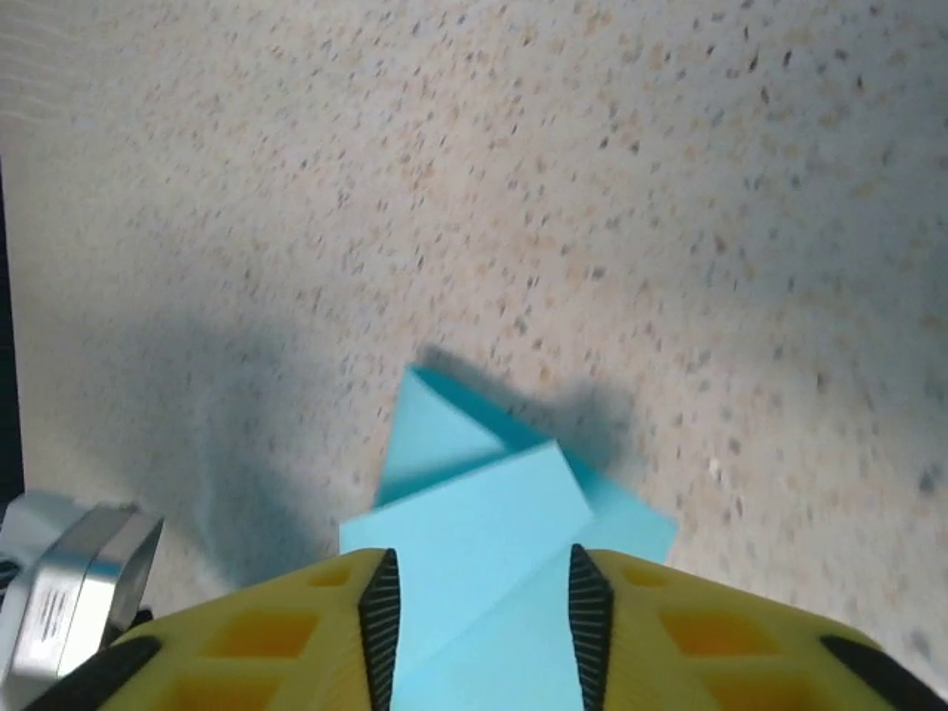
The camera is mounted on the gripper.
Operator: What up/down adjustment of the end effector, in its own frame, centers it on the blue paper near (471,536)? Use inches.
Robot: 1.7 down
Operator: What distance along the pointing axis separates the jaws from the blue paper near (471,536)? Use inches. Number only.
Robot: 2.2
